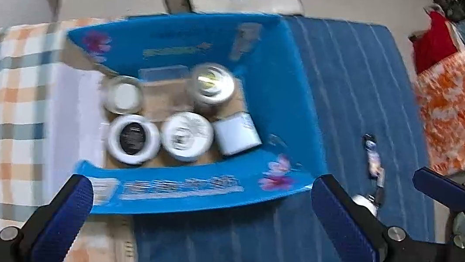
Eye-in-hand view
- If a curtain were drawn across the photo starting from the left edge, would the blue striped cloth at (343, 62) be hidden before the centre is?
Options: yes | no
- no
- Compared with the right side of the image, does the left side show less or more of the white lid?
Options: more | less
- more
